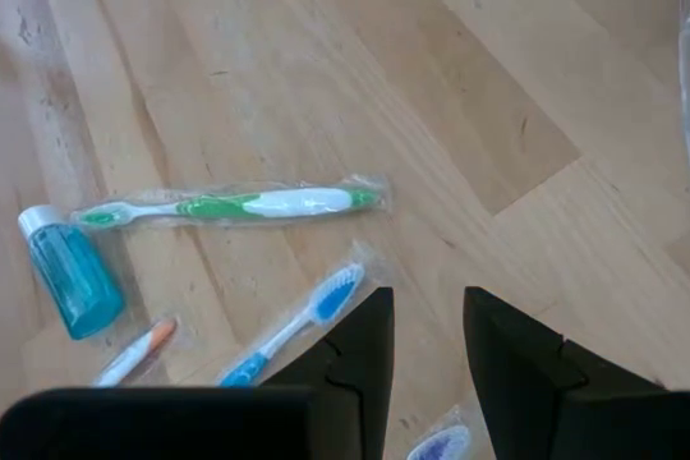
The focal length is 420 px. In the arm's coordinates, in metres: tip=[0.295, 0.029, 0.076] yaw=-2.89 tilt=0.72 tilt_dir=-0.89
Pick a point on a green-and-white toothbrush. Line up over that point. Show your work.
Green-and-white toothbrush: pixel (316, 199)
Going straight down, the gripper lands at: (474, 323)
Gap right in the picture: about -0.074 m
Gap up in the picture: about 0.061 m
Picture right, in the arm's axes = (cos(yaw), sin(yaw)) = (cos(-2.89), sin(-2.89)) = (-0.969, -0.249)
Picture up, in the arm's axes = (-sin(yaw), cos(yaw)) = (0.249, -0.969)
Move = gap right * picture right + gap up * picture up = -0.074 * (-0.969, -0.249) + 0.061 * (0.249, -0.969) = (0.087, -0.041) m
New position = tip + move = (0.295, 0.029) + (0.087, -0.041) = (0.382, -0.012) m
Distance to move = sqrt(0.087^2 + (-0.041)^2) = 0.096 m
Lined up to begin with (within 0.02 m)? 0.096 >= 0.02, so no
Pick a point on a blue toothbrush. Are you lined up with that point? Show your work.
Blue toothbrush: pixel (332, 293)
Going straight down, the gripper lands at: (474, 323)
Gap right in the picture: about -0.062 m
Gap up in the picture: about 0.014 m
Picture right, in the arm's axes = (cos(yaw), sin(yaw)) = (cos(-2.89), sin(-2.89)) = (-0.969, -0.249)
Picture up, in the arm's axes = (-sin(yaw), cos(yaw)) = (0.249, -0.969)
Move = gap right * picture right + gap up * picture up = -0.062 * (-0.969, -0.249) + 0.014 * (0.249, -0.969) = (0.064, 0.002) m
New position = tip + move = (0.295, 0.029) + (0.064, 0.002) = (0.359, 0.031) m
Distance to move = sqrt(0.064^2 + 0.002^2) = 0.064 m
Lined up (within 0.02 m)? 0.064 >= 0.02, so no
